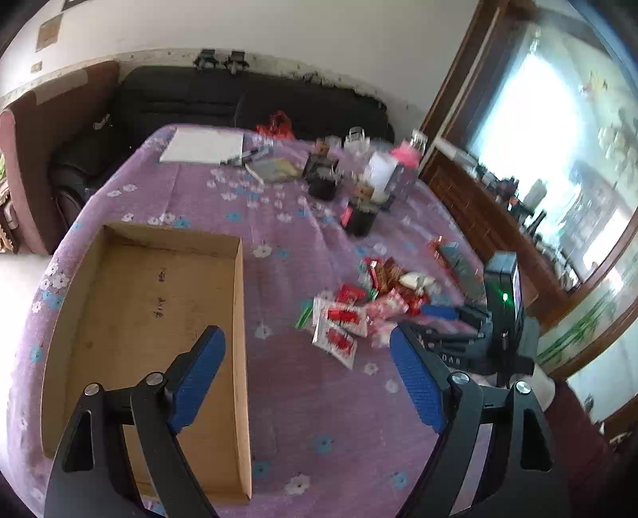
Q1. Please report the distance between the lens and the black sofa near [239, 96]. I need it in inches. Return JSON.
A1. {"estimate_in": 44.0}

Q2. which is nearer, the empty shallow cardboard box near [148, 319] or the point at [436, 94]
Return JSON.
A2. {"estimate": "empty shallow cardboard box near [148, 319]"}

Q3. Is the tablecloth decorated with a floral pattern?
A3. Yes, it is.

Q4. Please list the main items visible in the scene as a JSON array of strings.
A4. ["cardboard box", "purple tablecloth", "wrapped snacks", "white sheet", "dark containers", "black sofa", "robotic grippers", "wood-framed mirror or window"]

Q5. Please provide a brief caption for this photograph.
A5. Robotic grippers over a cluttered, cloth-covered table

